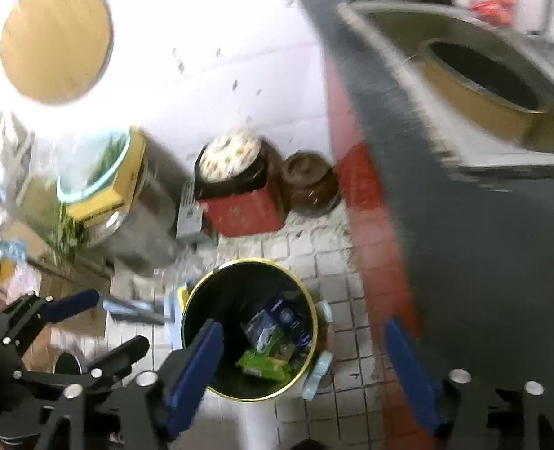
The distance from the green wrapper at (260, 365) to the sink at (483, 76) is 707 millimeters.
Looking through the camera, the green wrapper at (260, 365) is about 524 millimeters away.
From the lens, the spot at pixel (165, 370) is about 80 millimeters away.
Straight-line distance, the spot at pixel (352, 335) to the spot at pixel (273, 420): 392 millimeters.
